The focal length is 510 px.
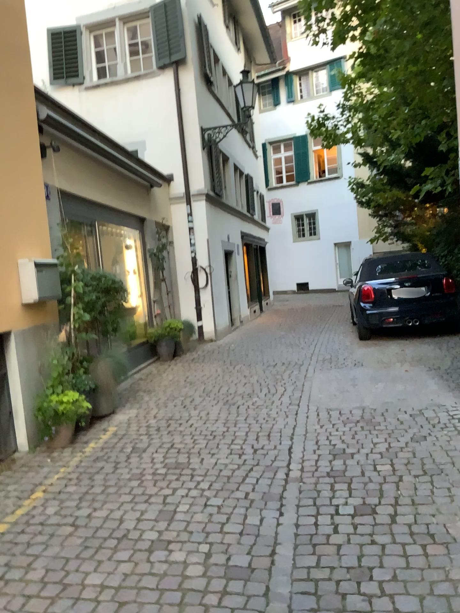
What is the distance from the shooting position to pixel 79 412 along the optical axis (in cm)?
432

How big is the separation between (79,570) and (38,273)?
2.62 meters

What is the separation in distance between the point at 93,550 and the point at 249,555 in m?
0.79

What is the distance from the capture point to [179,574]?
231 centimetres

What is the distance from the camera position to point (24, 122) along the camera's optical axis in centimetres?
436

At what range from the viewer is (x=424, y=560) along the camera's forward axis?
2.27 m

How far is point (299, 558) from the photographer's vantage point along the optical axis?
2377 millimetres

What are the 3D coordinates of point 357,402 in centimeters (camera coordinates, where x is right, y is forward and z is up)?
(122, 487, -98)

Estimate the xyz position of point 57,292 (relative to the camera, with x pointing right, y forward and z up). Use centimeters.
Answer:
(-153, 458, 7)

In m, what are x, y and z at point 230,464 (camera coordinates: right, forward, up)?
(0.01, 3.60, -1.16)

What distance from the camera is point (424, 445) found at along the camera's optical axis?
3.59 metres

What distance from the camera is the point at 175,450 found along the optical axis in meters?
3.98

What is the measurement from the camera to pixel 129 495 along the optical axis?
319 cm

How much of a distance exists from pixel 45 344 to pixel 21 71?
2.35 meters

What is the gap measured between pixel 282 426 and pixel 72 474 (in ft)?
5.77

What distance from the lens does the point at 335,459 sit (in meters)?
3.52

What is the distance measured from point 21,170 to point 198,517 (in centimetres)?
317
